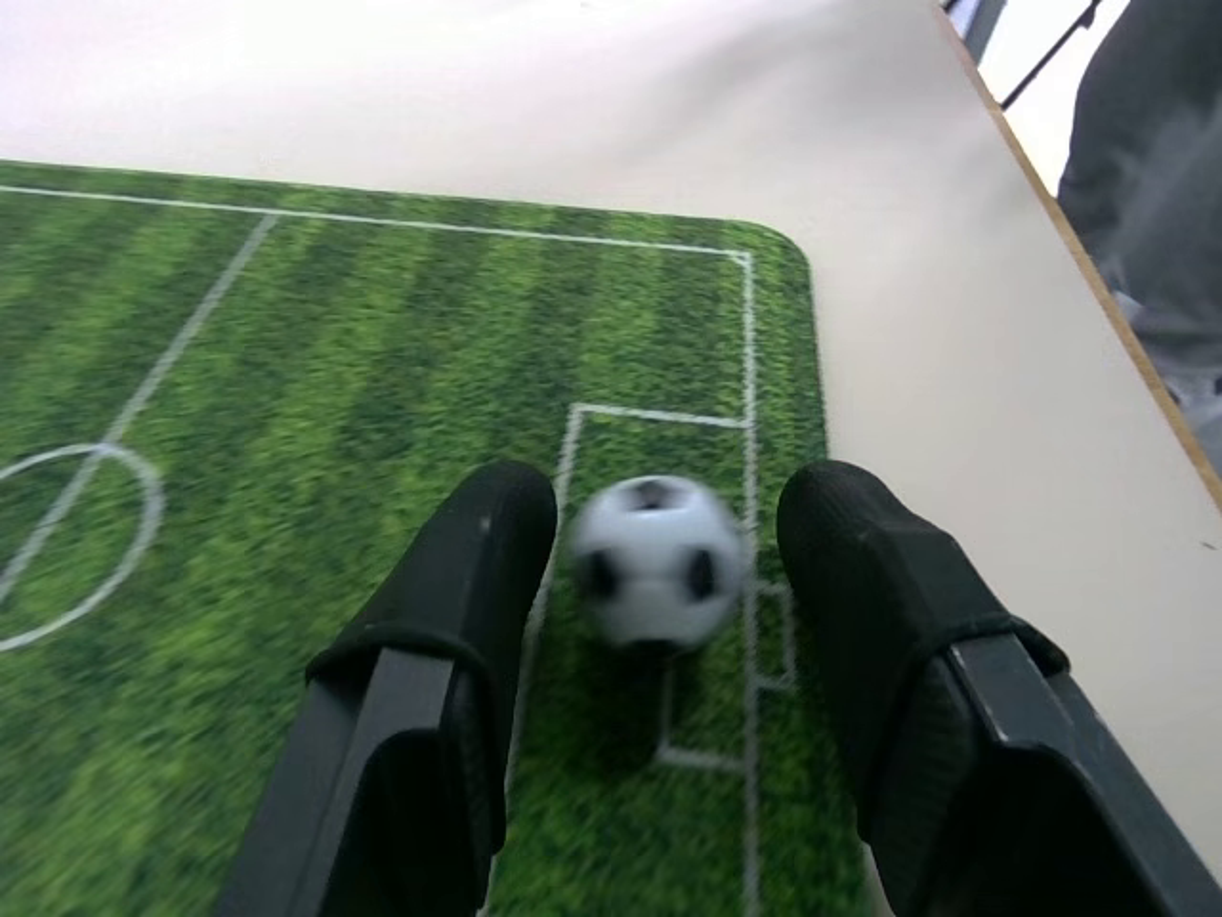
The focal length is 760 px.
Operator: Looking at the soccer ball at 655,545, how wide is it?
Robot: 0.022m.
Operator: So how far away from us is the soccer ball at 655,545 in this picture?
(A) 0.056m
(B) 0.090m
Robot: (B)
